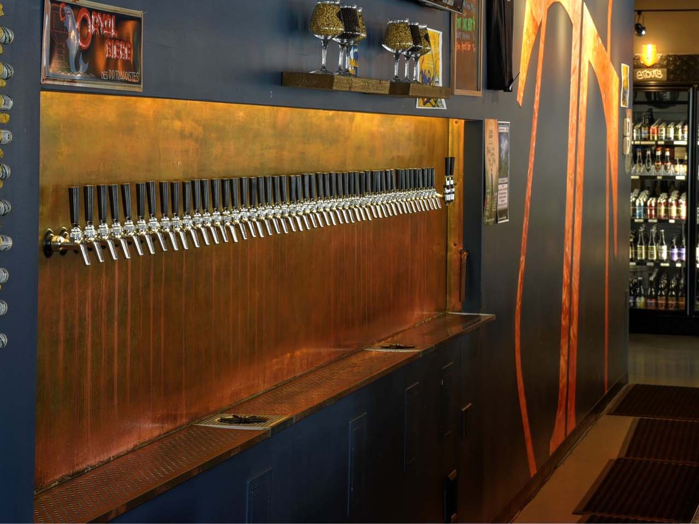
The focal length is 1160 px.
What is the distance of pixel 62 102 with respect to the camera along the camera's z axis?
2850 millimetres

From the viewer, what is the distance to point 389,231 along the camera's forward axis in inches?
197

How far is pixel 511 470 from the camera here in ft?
20.4

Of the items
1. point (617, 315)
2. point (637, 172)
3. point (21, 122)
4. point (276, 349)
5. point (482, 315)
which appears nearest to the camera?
point (21, 122)

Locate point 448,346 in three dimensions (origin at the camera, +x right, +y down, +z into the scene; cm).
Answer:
(43, 37, 507)

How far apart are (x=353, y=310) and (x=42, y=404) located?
2.06m

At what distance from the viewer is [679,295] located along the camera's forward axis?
11.7 meters

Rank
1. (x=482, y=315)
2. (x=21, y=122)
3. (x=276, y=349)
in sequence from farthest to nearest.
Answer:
(x=482, y=315) → (x=276, y=349) → (x=21, y=122)

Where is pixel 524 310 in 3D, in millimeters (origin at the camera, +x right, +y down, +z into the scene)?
(964, 266, 6460)

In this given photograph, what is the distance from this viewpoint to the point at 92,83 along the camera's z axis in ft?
8.80

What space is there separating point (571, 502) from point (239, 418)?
3.30 meters

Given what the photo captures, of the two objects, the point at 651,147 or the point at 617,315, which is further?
the point at 651,147

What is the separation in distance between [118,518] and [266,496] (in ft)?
2.77

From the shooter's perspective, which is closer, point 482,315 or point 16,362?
point 16,362

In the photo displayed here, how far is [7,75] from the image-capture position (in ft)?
7.51

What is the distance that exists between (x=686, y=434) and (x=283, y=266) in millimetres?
4548

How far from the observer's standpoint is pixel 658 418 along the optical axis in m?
8.27

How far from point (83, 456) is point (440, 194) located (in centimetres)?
290

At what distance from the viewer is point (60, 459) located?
287 cm

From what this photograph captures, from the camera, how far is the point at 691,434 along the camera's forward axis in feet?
25.5

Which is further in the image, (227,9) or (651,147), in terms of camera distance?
(651,147)

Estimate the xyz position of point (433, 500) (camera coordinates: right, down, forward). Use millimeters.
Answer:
(359, 1026, 5013)

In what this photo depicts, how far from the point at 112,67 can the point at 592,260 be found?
607 centimetres
